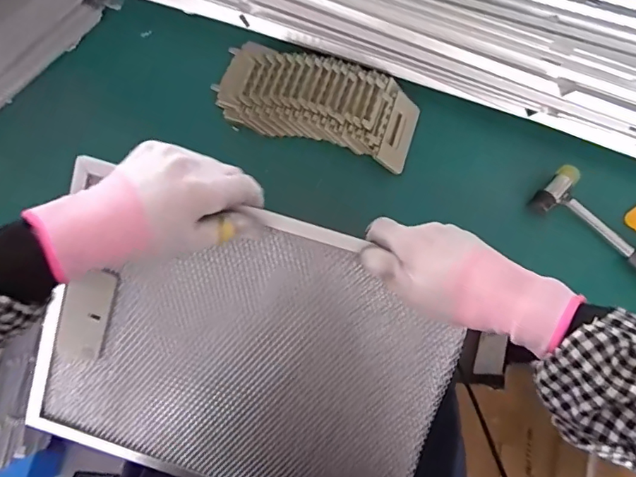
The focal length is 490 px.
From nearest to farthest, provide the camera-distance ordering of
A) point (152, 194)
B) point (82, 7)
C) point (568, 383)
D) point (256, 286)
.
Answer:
point (568, 383) < point (152, 194) < point (256, 286) < point (82, 7)

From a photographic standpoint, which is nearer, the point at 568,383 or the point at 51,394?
the point at 568,383

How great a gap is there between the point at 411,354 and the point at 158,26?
503 millimetres

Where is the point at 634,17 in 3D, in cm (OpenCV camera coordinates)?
(32.7, -22.7, 48.7)

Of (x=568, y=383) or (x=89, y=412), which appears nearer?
(x=568, y=383)

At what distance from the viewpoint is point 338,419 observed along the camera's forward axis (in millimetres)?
442

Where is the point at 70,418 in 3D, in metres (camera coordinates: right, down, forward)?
(-0.227, 0.166, 0.472)

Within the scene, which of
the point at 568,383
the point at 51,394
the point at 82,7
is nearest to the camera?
the point at 568,383

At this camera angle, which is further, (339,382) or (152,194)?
(339,382)

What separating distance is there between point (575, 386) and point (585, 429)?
1.19 inches

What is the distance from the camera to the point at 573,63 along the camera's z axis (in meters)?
0.49

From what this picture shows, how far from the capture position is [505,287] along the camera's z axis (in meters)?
0.33

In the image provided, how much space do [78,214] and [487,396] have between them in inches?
31.85

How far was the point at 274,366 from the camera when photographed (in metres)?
0.45

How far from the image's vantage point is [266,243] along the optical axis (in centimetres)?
39.9

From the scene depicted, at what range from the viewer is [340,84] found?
0.54 metres

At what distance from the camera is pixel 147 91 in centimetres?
62.4

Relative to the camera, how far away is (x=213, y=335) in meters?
0.44

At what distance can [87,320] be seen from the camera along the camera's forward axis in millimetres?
446

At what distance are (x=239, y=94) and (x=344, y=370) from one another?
311 mm

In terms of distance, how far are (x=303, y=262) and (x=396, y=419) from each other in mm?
160

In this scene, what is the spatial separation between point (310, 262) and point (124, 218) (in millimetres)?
143

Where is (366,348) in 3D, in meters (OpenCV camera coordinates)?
(0.042, 0.093, 0.419)
